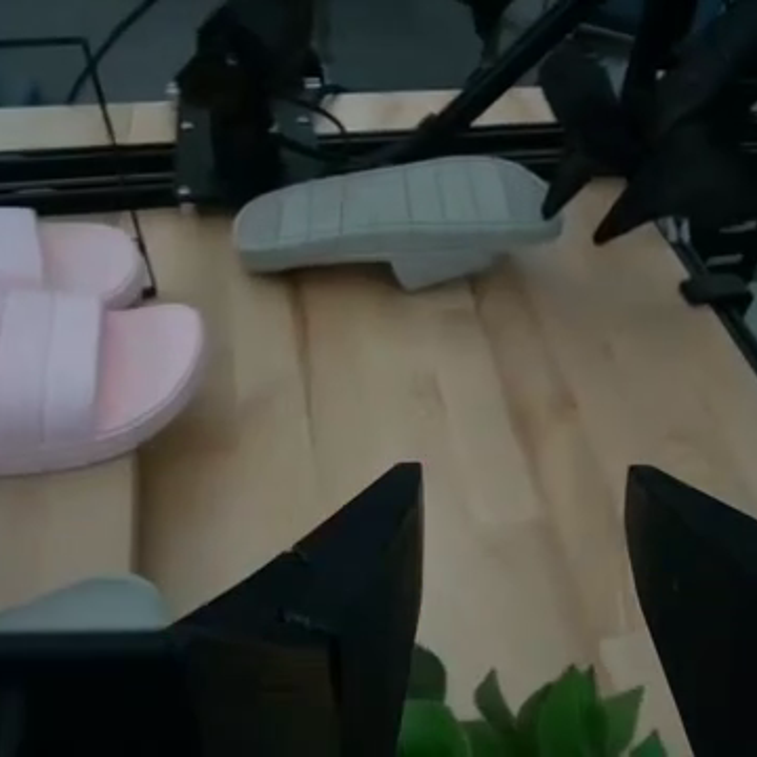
Query: If the robot picked up the grey slide at pixel x=430, y=217, would it need to carry it left or right to reach the pink slide at pixel x=51, y=379?
Result: left
Query: quick depth q: does the pink slide at pixel x=51, y=379 need to go farther from the cam or closer to the cam to get to the grey slide at pixel x=430, y=217?
Result: farther
Query: Which vertical direction in the frame gets the grey slide at pixel x=430, y=217 over to the pink slide at pixel x=51, y=379?
Result: down
